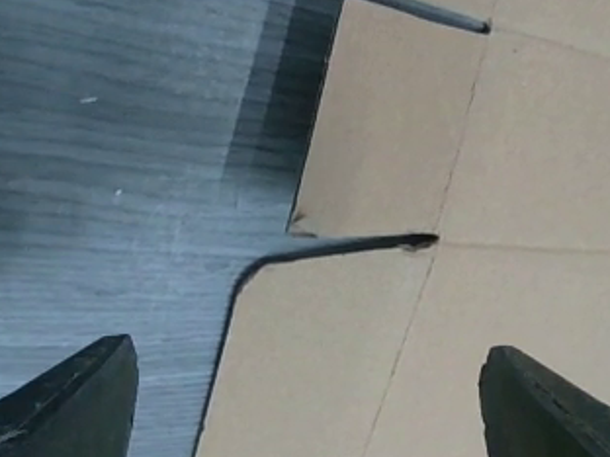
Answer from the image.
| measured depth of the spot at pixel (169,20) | 16.0 centimetres |
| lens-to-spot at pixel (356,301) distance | 21.9 centimetres |
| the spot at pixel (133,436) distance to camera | 20.0 centimetres |
